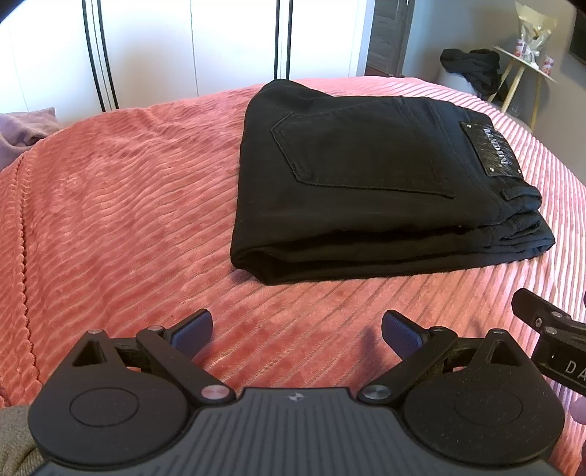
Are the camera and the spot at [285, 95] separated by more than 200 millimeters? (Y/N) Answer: Y.
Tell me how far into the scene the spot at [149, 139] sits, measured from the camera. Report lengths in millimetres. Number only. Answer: 372
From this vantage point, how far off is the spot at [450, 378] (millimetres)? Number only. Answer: 61
